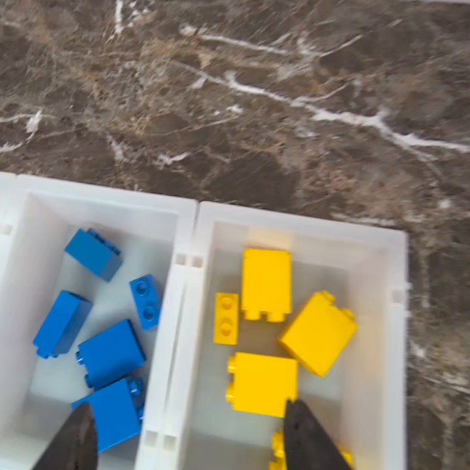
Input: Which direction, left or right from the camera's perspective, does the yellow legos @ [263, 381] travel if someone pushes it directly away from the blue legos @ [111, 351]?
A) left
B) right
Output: B)
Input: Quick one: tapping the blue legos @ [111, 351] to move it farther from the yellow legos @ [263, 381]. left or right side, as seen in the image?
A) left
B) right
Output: B)
